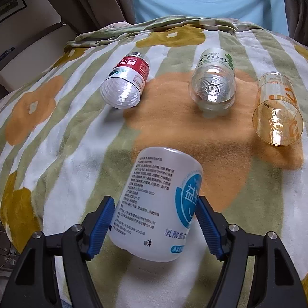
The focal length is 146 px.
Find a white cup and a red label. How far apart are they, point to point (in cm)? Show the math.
White cup: at (160, 204), depth ≈ 8.5 cm
Red label: at (136, 66), depth ≈ 20.4 cm
Gap across the image ≈ 18.7 cm
Depth gap = 20.4 - 8.5 = 11.9 cm
Distance = √(gap across the image² + depth gap²) = √(18.7² + 11.9²) = 22.2 cm
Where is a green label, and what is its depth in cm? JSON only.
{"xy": [215, 59], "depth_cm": 15.3}
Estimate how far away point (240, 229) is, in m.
0.068
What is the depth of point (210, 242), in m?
0.074
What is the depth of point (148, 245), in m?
0.076
